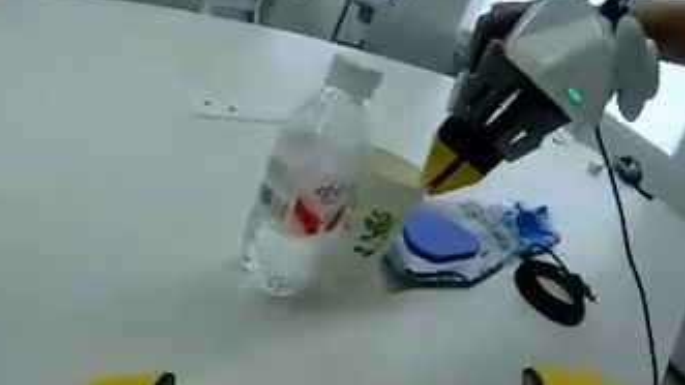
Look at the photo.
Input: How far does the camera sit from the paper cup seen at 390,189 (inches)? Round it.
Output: 12 inches
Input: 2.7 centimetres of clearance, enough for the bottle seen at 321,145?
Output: No
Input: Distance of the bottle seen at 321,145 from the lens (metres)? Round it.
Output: 0.26 metres
